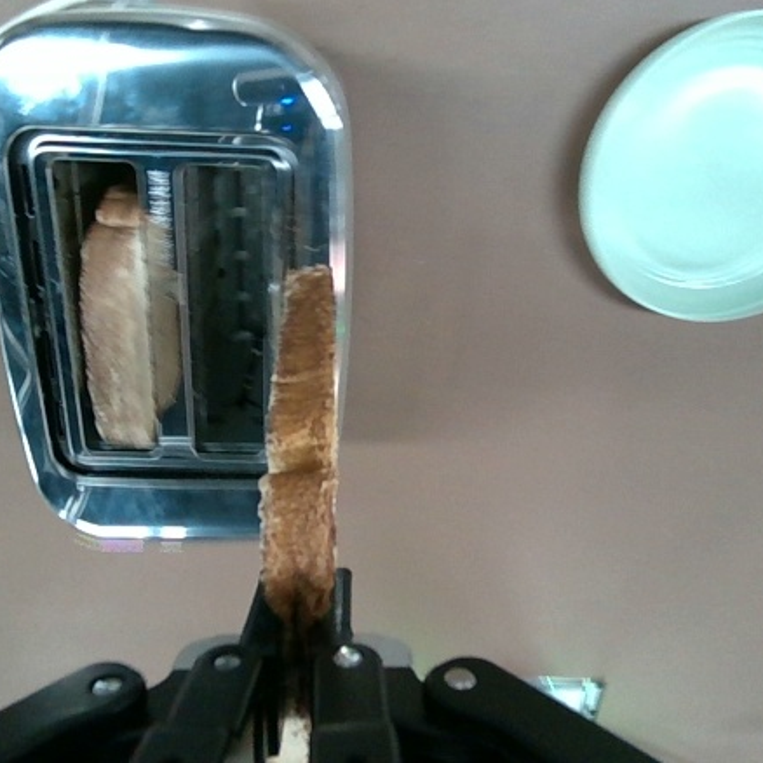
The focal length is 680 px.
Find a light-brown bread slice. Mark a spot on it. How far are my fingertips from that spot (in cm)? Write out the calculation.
Where the fingertips would meet: pixel (306, 607), depth ≈ 16.4 cm
Light-brown bread slice: pixel (303, 452), depth ≈ 13.9 cm
Forward = object depth - fingertip depth = 13.9 - 16.4 = -2.5 cm
Right of the fingertips ≈ 0.1 cm
Down from the fingertips ≈ -4.2 cm
Total distance = √(forward² + right² + down²) = √((-2.5)² + 0.1² + (-4.2)²) = 4.9 cm
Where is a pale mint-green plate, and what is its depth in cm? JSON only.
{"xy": [742, 162], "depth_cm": 44.9}
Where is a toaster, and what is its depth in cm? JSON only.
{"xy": [161, 121], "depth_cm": 25.9}
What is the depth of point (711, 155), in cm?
44.6
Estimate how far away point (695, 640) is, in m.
0.641
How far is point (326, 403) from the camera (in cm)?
14.7
